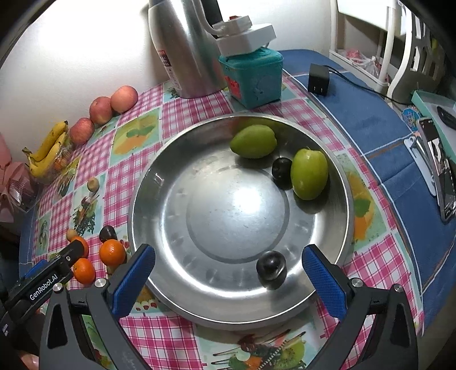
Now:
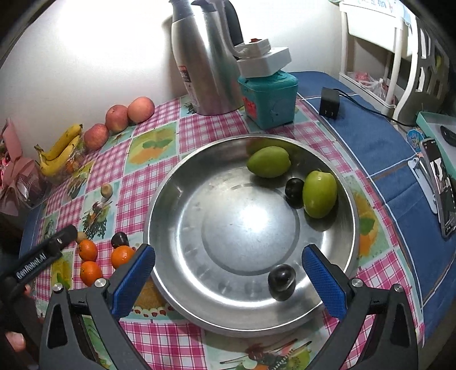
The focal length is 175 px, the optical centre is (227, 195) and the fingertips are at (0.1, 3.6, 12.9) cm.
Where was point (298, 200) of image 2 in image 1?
[287, 181]
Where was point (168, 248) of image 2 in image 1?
[153, 238]
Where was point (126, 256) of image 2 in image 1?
[113, 250]
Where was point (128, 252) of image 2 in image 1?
[116, 245]
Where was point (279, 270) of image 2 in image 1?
[268, 258]
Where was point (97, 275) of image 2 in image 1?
[90, 271]
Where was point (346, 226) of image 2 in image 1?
[339, 208]
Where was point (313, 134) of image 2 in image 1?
[301, 111]
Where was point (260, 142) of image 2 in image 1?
[244, 122]
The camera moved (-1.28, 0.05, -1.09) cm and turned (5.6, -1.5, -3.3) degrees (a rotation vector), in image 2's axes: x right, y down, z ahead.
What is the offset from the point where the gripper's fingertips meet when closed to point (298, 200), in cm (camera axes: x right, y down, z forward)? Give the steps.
In image 1: (287, 181)
Lens distortion: small
Corrected for the turn = (287, 181) rotated by (-5.6, 1.5, 3.3) degrees = (292, 202)
Parallax in x = 292 - 298 = -6 px, too small to triangulate
Depth ≈ 19.1 cm
Right of the camera ≈ 8.3 cm
Down from the camera ≈ 0.5 cm
From the fingertips = (right, down, depth) - fingertips = (8.3, 0.5, 19.1) - (0.1, 3.6, 12.9) = (8.2, -3.1, 6.2) cm
Would closing now pinch that exact spot? no
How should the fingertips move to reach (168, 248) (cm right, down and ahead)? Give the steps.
In image 1: (153, 238)
Lens distortion: too large to triangulate
Depth ≈ 18.8 cm
Right of the camera ≈ -6.7 cm
Down from the camera ≈ 6.0 cm
From the fingertips = (right, down, depth) - fingertips = (-6.7, 6.0, 18.8) - (0.1, 3.6, 12.9) = (-6.8, 2.4, 5.9) cm
Would closing now pinch that exact spot? no
